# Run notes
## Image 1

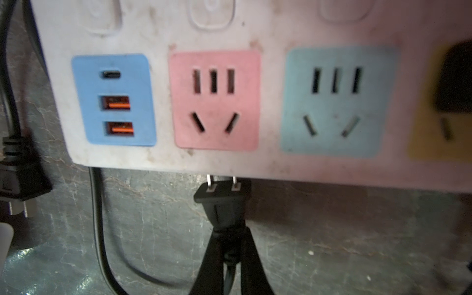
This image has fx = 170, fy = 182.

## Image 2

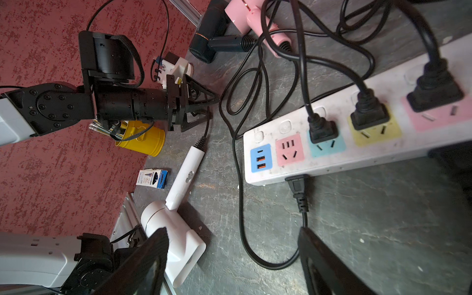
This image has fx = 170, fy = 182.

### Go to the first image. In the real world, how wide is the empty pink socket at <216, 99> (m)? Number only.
0.035

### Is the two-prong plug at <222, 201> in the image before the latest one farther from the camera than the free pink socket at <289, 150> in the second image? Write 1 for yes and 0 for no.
0

